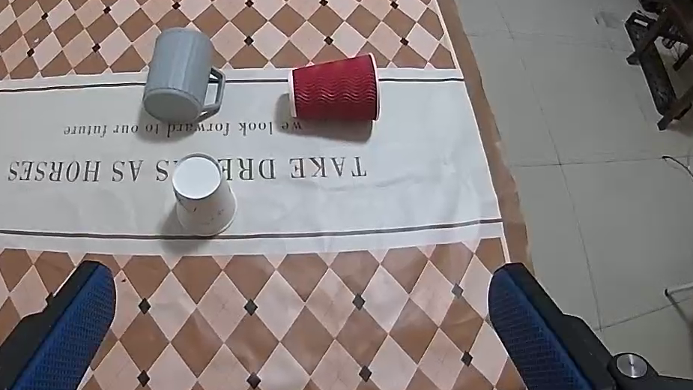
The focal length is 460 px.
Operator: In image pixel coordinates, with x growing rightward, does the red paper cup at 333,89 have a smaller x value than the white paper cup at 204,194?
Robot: No.
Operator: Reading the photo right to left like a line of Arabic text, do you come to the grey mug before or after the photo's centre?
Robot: After.
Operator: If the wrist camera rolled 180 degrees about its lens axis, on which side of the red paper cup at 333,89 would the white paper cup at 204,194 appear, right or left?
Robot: Right.
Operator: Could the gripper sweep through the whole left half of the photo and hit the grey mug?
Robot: Yes.
